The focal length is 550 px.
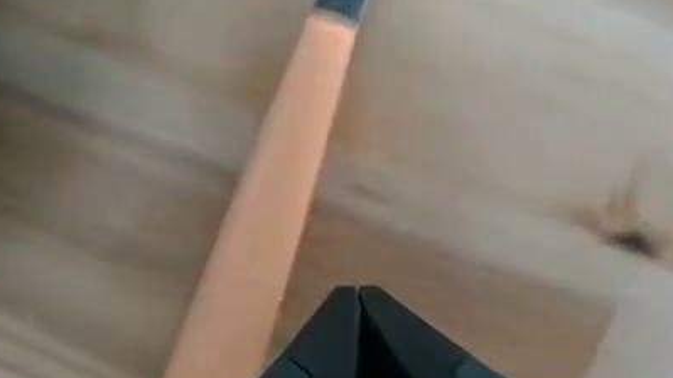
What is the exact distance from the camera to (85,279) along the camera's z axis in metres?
0.119

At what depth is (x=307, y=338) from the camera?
0.263 ft

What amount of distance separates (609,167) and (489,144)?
0.026 m

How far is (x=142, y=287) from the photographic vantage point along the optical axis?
0.119 m

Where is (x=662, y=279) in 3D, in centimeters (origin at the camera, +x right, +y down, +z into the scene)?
(7.0, 2.0, 12.1)

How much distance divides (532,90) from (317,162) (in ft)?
0.158

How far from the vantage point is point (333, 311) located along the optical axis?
0.091 m

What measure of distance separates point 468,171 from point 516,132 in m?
0.013

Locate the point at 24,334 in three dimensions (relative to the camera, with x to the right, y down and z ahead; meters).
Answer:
(-0.071, 0.033, 0.119)

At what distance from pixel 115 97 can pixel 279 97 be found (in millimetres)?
37

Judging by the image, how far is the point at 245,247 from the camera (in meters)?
0.105

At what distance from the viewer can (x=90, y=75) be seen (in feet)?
0.380

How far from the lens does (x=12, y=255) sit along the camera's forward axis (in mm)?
118

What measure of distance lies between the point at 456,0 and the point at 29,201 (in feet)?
0.332

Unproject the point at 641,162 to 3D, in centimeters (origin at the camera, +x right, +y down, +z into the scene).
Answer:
(6.4, -0.5, 11.9)

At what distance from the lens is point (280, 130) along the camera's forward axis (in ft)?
0.349

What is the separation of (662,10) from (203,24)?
0.312 ft

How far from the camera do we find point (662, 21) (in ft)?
0.387
